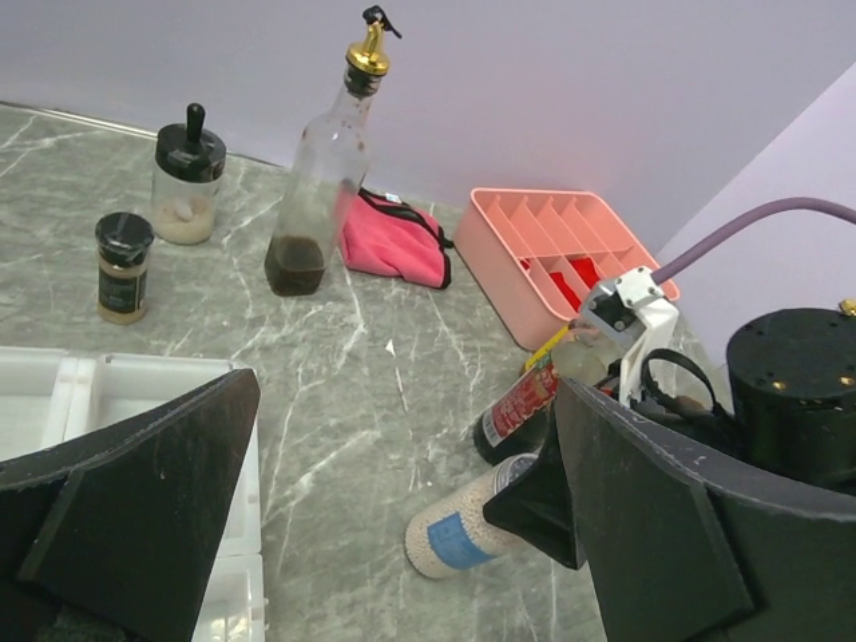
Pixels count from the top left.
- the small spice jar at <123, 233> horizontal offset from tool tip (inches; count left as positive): 9
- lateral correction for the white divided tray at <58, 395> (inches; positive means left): 9
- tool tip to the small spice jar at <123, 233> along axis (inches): 9
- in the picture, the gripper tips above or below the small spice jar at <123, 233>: below
